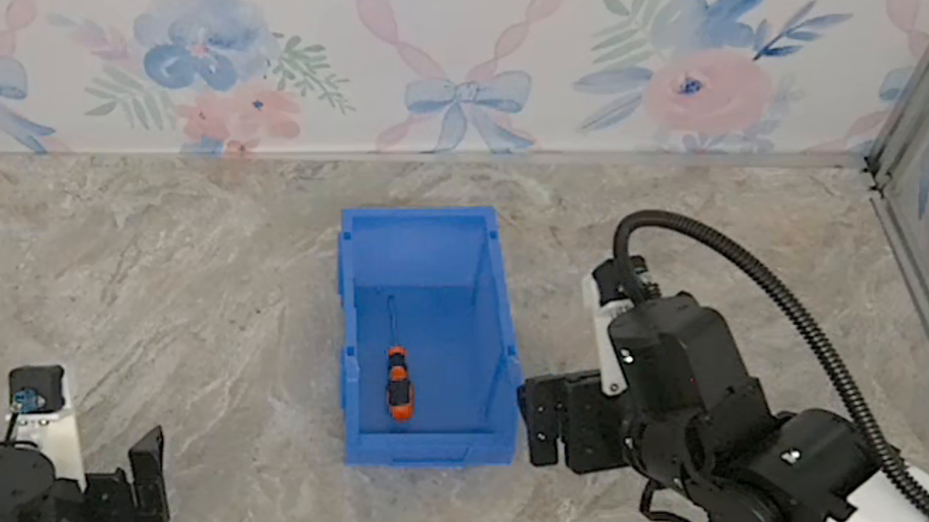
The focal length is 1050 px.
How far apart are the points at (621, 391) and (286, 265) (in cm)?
48.4
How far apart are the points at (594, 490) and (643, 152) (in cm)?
47.5
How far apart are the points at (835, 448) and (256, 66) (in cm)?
76.4
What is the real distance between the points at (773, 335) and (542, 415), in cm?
45.2
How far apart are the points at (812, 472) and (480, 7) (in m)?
0.668
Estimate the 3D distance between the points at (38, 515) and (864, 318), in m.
0.867
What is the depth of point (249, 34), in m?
1.128
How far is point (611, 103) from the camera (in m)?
1.210
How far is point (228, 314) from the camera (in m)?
1.091
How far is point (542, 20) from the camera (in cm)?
111.9
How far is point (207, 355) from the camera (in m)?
1.059
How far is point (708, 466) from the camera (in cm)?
60.3
